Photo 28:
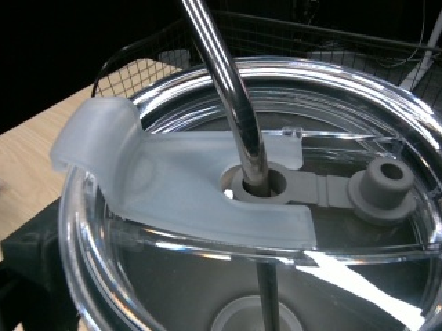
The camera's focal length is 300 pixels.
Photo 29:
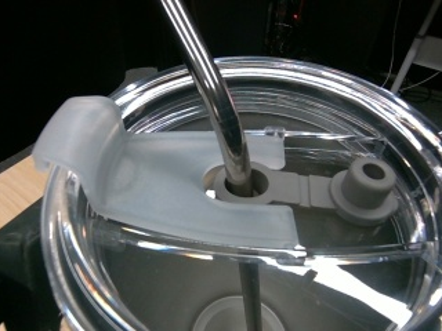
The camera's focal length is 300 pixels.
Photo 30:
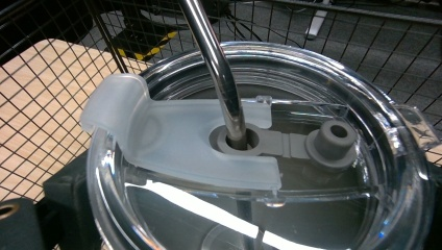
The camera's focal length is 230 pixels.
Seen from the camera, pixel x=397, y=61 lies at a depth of 123.8 centimeters.
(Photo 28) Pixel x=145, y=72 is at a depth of 62.6 centimeters.
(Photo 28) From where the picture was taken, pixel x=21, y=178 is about 44.4 centimeters away.
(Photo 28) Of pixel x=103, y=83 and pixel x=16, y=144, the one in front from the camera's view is pixel x=16, y=144.
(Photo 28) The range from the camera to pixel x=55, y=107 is 56.6 centimeters.
